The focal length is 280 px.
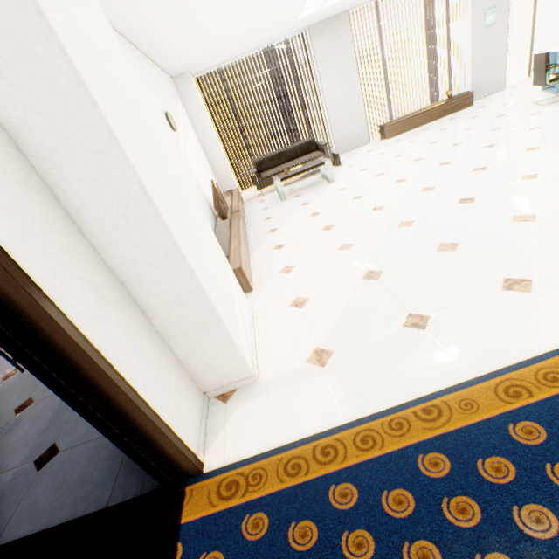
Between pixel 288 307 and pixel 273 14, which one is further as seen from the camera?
pixel 273 14

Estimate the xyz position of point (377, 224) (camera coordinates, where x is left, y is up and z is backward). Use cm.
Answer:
(-125, 71, -357)

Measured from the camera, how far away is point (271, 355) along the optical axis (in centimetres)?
226

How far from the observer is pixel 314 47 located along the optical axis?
22.5 feet

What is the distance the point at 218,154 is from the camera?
7195mm

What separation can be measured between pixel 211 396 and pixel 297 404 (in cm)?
69

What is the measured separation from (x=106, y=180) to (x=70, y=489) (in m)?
2.01

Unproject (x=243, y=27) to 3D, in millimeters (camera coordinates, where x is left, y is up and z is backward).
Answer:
(640, 4451, -4938)

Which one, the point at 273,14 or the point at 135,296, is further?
the point at 273,14

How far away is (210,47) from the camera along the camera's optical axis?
528 centimetres

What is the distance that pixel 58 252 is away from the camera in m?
1.22

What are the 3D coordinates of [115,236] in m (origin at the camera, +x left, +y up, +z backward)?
(0.86, 0.23, -1.47)

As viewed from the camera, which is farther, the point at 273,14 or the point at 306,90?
the point at 306,90

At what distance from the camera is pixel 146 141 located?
165 centimetres

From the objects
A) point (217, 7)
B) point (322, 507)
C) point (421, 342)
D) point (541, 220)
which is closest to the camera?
point (322, 507)

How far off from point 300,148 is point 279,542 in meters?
7.50

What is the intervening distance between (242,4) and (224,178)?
381 centimetres

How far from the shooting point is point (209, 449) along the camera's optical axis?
5.74 feet

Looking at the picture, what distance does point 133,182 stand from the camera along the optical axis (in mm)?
1358

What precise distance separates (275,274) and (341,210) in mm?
1755

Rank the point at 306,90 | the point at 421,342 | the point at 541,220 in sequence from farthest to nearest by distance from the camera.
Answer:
the point at 306,90 > the point at 541,220 > the point at 421,342

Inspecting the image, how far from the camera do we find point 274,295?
2.98 m

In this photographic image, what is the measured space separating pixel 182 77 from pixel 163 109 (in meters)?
2.91
